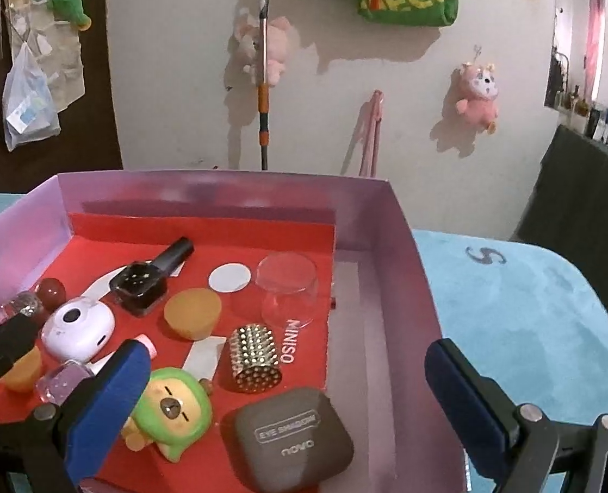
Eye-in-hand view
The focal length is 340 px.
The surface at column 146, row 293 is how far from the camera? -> The estimated depth of the surface at column 146, row 293 from the camera is 0.204 meters.
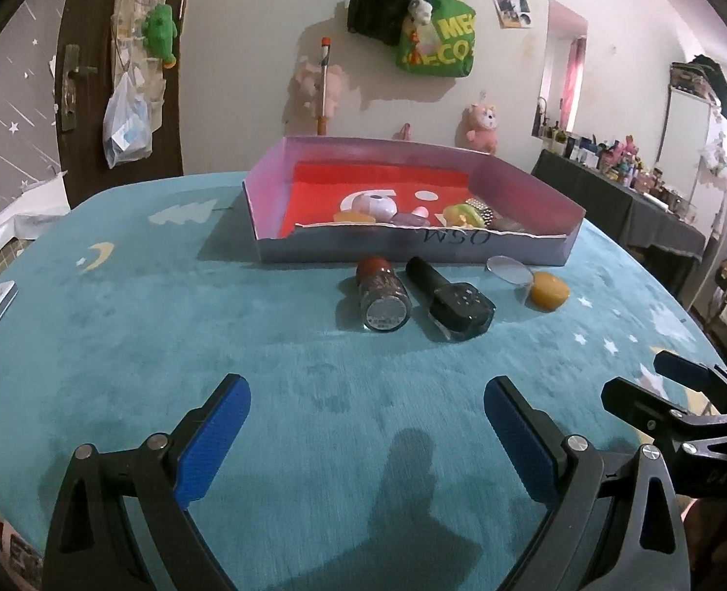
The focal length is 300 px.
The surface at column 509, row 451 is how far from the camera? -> The estimated depth of the surface at column 509, row 451 from the camera is 0.084 meters.
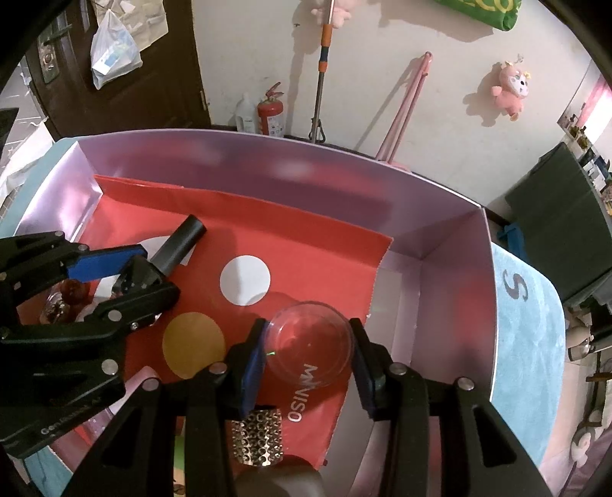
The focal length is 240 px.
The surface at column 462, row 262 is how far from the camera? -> The estimated depth of the surface at column 462, row 262 from the camera is 0.102 meters.
